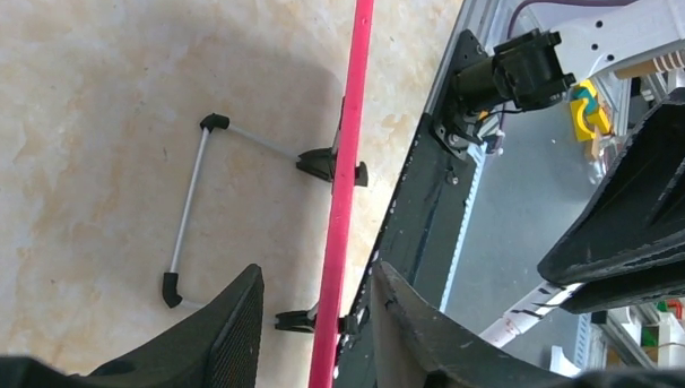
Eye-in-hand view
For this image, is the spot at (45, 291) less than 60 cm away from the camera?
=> Yes.
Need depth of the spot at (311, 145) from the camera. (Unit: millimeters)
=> 474
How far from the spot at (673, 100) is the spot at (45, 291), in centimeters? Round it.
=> 34
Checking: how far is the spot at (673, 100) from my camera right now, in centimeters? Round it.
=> 19
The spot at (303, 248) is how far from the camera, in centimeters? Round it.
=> 45
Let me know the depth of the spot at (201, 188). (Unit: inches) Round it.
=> 15
